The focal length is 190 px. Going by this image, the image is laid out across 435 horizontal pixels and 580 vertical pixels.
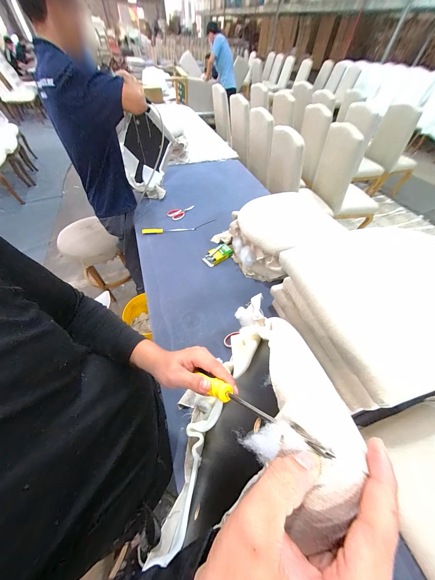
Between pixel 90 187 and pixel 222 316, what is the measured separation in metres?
1.01

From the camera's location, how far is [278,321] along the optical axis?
0.43 m

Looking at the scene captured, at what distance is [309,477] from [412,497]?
0.64 m

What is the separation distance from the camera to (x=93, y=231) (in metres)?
1.41

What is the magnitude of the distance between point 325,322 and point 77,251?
1586mm

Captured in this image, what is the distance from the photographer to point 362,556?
0.11 metres

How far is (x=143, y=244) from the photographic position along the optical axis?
1.08 meters

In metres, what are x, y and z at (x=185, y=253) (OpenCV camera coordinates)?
(-0.175, -0.200, 1.061)

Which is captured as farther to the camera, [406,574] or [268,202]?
[268,202]

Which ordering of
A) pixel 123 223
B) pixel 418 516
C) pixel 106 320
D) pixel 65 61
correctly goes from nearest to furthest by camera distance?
pixel 106 320 < pixel 418 516 < pixel 65 61 < pixel 123 223

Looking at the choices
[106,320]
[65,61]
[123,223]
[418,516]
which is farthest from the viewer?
[123,223]

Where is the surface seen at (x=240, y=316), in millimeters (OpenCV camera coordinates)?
(67, 75, 543)

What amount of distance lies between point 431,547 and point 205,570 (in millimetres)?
656

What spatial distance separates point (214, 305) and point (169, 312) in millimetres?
202

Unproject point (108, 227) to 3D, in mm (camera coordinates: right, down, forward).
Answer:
(-678, -389, 1196)

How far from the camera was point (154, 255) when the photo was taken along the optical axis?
105.1cm

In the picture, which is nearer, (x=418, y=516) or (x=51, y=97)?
(x=418, y=516)

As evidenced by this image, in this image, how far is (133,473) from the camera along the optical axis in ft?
0.99

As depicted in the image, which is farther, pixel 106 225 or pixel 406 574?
pixel 106 225

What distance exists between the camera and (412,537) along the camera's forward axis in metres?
0.43

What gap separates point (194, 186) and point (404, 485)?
185.1cm

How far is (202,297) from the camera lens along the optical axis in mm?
902

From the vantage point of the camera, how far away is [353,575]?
4.21 inches
